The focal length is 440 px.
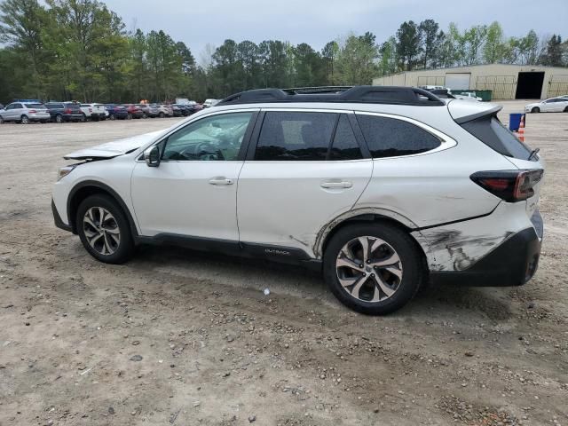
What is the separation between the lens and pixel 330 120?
11.8 feet

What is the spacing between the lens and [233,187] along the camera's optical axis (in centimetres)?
383

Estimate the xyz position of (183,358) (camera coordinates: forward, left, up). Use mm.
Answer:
(3076, 706, -1023)

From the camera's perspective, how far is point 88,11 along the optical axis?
168ft

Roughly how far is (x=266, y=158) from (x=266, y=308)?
1293mm

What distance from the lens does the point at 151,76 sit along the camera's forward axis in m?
69.9

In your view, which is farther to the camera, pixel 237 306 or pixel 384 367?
pixel 237 306

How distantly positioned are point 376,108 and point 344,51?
78.3m

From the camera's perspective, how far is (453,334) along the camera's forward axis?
10.9 feet

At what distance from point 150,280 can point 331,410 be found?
245 cm

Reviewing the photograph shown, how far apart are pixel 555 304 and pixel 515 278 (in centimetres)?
94

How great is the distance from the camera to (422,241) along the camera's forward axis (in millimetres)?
3266

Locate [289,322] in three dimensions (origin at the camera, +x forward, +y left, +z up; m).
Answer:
(3.55, -0.05, -0.89)

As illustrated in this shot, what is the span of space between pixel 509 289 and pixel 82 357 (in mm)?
3623

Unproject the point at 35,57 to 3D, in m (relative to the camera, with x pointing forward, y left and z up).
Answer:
(54.16, 30.70, 19.21)

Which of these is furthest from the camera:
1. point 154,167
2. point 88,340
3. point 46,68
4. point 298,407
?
point 46,68

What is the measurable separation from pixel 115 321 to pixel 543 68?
78.2 m

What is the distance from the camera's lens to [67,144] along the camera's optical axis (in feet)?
58.2

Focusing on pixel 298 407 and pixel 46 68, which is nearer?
pixel 298 407

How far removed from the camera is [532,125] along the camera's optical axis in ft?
80.0

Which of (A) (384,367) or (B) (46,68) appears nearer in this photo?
(A) (384,367)

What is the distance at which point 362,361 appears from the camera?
3.02 metres

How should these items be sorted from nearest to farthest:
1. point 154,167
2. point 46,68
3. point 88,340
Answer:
point 88,340 < point 154,167 < point 46,68
